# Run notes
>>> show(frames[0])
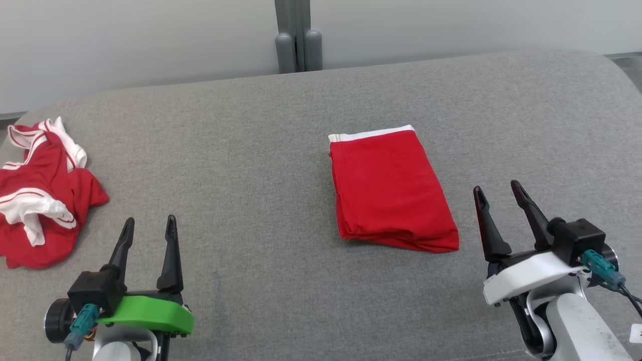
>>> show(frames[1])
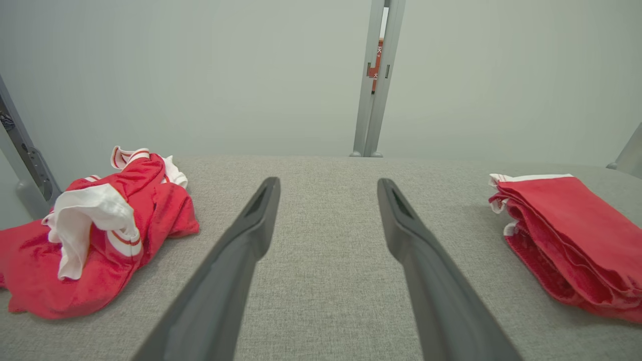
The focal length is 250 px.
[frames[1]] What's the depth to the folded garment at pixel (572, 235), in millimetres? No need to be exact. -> The photo places the folded garment at pixel (572, 235) at a depth of 203 millimeters.
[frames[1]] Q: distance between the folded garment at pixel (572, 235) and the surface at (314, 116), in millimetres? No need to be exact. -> In the real scene, the folded garment at pixel (572, 235) and the surface at (314, 116) are separated by 596 millimeters, point to point.
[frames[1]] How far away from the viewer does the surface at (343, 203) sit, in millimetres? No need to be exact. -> The range from the camera to the surface at (343, 203) is 314 millimeters.
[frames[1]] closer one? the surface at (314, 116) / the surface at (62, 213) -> Of the surface at (314, 116) and the surface at (62, 213), the shallower in depth is the surface at (62, 213).
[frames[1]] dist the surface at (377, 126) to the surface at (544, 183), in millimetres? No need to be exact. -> A string stretched from the surface at (377, 126) to the surface at (544, 183) would measure 492 millimeters.
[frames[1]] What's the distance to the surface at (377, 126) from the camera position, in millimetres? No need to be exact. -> The range from the camera to the surface at (377, 126) is 736 millimeters.
